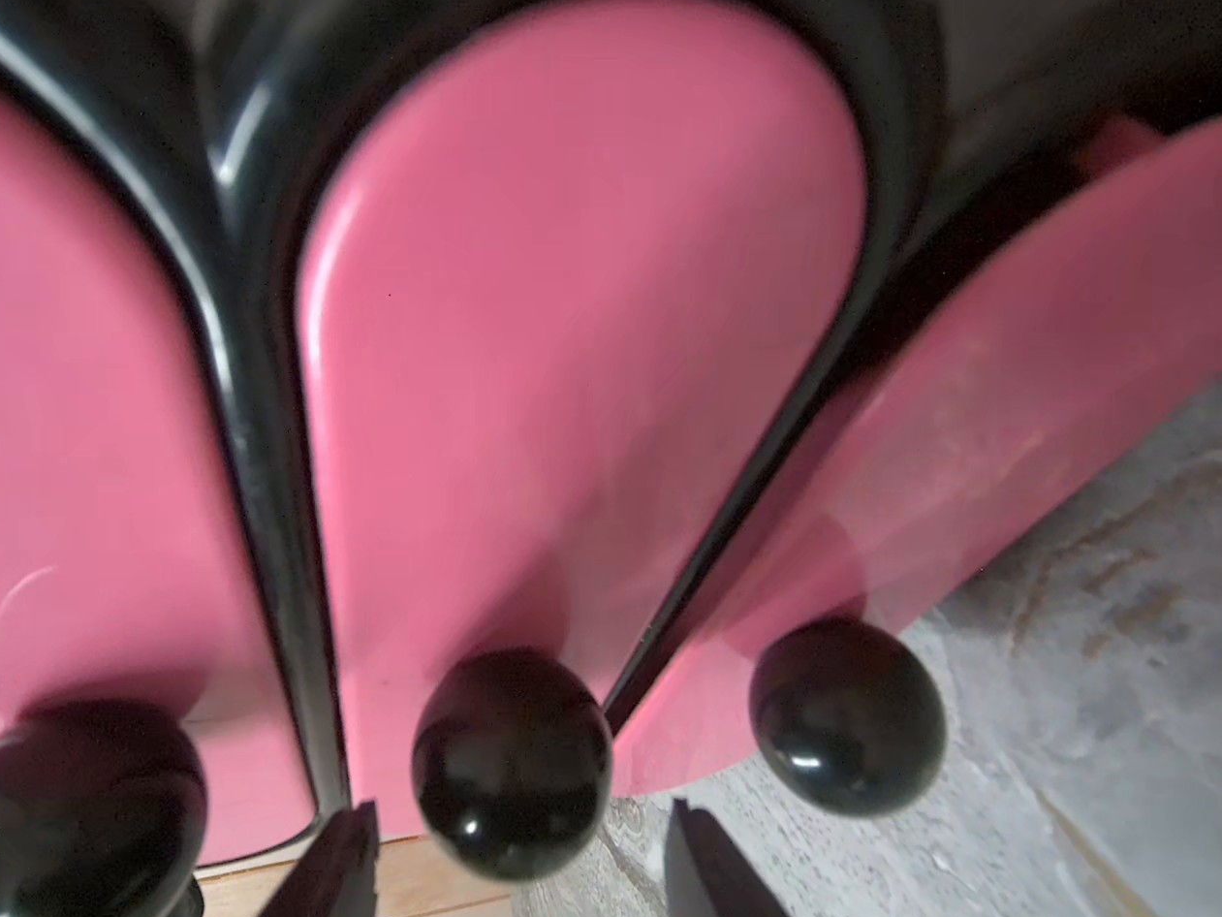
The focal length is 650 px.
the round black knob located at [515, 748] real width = 1 in
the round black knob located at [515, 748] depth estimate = 3 in
